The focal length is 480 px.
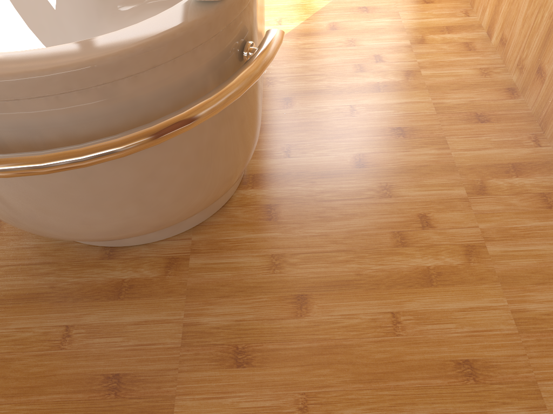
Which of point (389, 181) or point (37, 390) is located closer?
point (37, 390)

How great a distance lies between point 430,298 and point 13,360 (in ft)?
3.47

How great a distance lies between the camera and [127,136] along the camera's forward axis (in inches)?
32.5

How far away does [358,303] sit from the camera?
124 centimetres

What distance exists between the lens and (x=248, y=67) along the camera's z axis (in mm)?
942

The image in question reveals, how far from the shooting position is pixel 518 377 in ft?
3.64

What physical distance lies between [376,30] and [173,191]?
139cm

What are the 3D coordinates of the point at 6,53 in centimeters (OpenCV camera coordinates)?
(-44, -25, 79)

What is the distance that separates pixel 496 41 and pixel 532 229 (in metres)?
0.95

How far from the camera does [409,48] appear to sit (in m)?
1.98

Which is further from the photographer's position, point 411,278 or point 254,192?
point 254,192

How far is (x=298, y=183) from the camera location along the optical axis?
1.52 meters

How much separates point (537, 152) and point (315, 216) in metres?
0.78

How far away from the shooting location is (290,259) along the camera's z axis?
1337 mm

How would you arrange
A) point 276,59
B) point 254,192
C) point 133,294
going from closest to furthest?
1. point 133,294
2. point 254,192
3. point 276,59

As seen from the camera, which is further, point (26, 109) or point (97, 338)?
point (97, 338)

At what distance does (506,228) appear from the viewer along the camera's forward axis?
4.52ft

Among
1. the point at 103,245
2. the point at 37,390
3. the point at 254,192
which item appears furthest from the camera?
the point at 254,192

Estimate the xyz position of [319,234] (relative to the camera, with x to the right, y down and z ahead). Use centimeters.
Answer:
(12, 8, 139)

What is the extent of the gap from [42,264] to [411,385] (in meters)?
1.03

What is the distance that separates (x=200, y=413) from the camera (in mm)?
1080

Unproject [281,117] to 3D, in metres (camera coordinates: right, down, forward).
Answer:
(0.02, -0.32, 1.72)

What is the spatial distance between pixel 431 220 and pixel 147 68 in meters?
0.94
